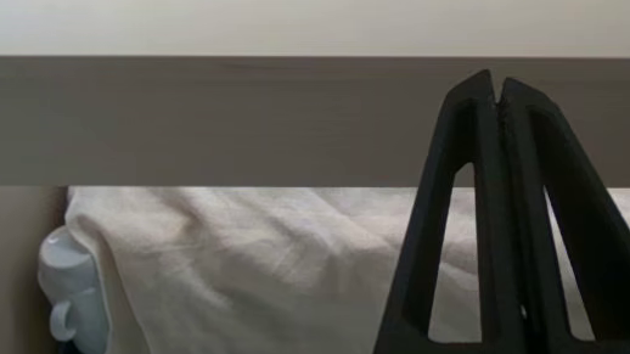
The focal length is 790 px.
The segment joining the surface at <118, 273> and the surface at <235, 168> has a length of 33 cm.
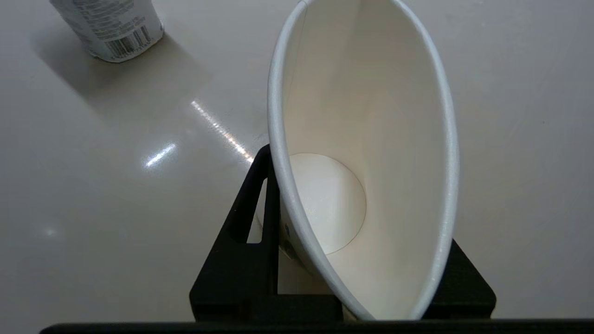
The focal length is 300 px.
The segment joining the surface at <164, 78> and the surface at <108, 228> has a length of 10 cm.
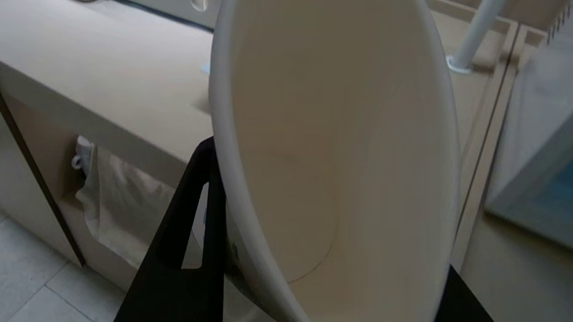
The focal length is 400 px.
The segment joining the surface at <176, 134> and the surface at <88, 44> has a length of 28 cm.
